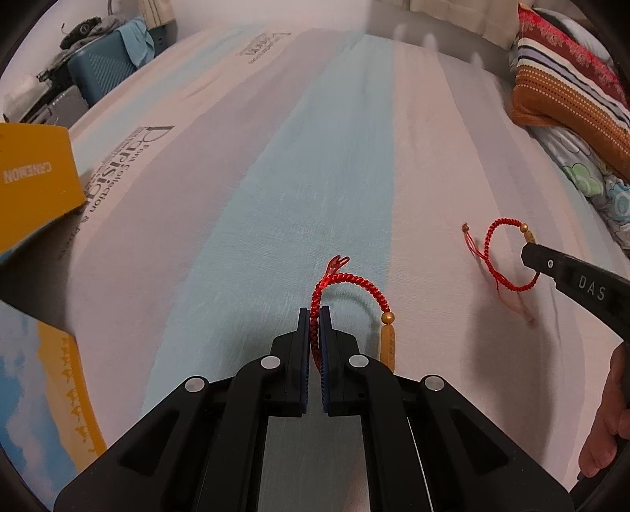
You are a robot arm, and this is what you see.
Q1. More than 700 mm between the camera and point <236, 79>? Yes or no?
A1. No.

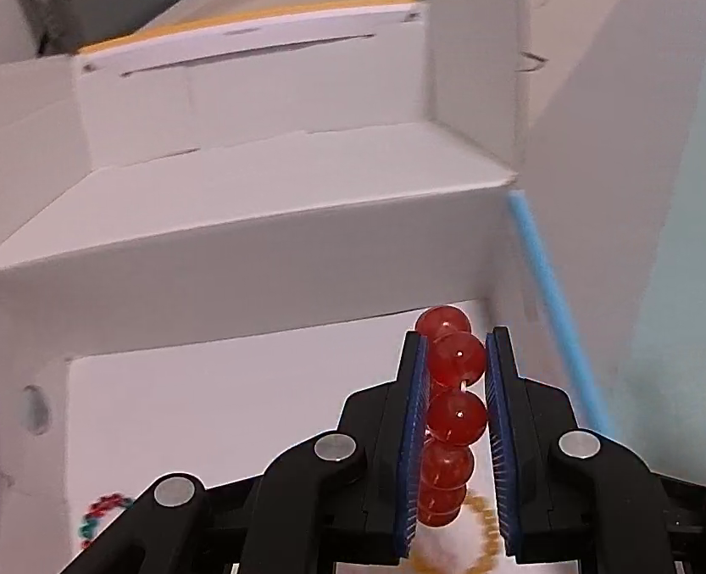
Q2. More than 580 mm between the camera and point <458, 40>? Yes or no?
A2. No.

